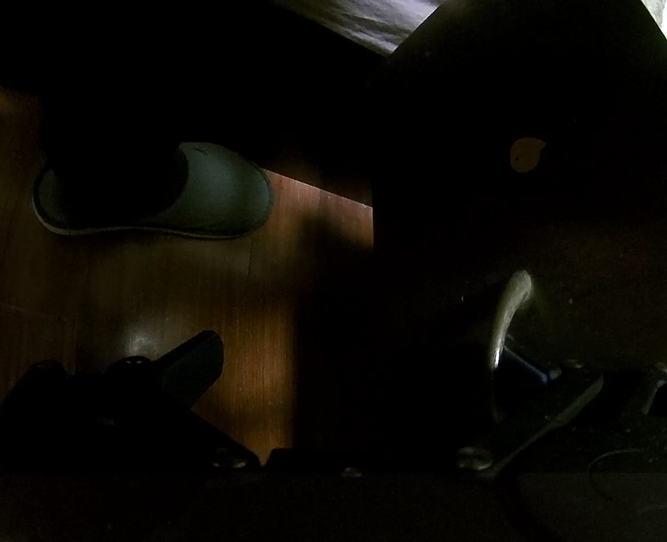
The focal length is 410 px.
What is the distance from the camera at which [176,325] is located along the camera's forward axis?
394 mm

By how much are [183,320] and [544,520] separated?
402 mm

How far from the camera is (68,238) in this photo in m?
0.355

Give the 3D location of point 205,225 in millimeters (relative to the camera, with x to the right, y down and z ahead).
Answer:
(-132, -46, 406)

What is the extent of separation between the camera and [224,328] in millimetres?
422

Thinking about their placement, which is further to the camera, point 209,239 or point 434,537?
point 209,239

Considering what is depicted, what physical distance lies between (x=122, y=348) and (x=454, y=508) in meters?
0.384

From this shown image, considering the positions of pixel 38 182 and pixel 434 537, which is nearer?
pixel 434 537

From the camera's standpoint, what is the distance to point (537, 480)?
0.049m

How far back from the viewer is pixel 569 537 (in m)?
0.037

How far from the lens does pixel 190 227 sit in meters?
0.396

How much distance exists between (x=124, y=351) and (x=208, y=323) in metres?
0.095

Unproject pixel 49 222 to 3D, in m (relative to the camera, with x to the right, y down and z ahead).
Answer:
(-0.280, -0.042, 0.330)

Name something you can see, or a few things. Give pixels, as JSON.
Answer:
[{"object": "grey slipper", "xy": [156, 189]}]

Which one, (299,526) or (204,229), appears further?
(204,229)

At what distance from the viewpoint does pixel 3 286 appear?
0.304 m

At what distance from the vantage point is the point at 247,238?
458mm
